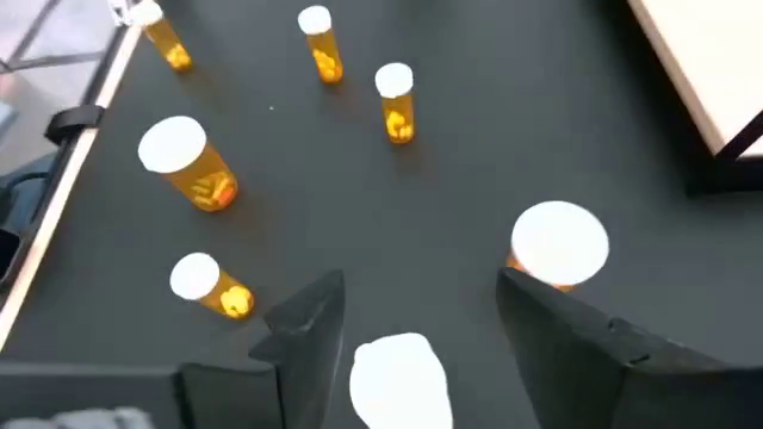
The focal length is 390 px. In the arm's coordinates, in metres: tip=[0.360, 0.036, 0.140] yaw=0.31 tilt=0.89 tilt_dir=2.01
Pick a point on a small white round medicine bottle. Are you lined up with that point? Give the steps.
Small white round medicine bottle: pixel (399, 380)
Where the gripper would land if lowered vertically: (437, 366)
Offset right in the picture: about -0.014 m
Offset up in the picture: about -0.018 m
Picture right, in the arm's axes = (cos(yaw), sin(yaw)) = (cos(0.31), sin(0.31)) = (0.952, 0.305)
Picture up, in the arm's axes = (-sin(yaw), cos(yaw)) = (-0.305, 0.952)
Move = offset right * picture right + offset up * picture up = -0.014 * (0.952, 0.305) + (-0.018) * (-0.305, 0.952) = (-0.008, -0.021) m
Target = tip + move = (0.360, 0.036) + (-0.008, -0.021) = (0.352, 0.015) m
Distance to move = sqrt((-0.008)^2 + (-0.021)^2) = 0.022 m
Lined up (within 0.02 m)? 0.022 >= 0.02, so no
